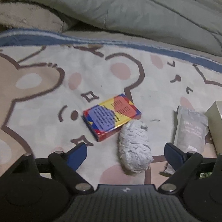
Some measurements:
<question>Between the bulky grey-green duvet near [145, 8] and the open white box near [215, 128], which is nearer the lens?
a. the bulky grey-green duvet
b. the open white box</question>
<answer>b</answer>
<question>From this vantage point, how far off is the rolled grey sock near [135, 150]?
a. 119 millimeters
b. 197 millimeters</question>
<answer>b</answer>
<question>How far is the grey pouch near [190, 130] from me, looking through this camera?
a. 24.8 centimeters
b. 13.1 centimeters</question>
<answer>a</answer>
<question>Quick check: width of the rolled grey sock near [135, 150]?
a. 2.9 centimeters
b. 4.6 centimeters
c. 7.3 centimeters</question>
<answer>b</answer>
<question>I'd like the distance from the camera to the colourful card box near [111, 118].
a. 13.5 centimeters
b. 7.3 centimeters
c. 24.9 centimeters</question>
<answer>c</answer>
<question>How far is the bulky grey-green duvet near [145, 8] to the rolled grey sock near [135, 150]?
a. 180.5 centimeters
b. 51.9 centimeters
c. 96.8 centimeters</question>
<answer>b</answer>
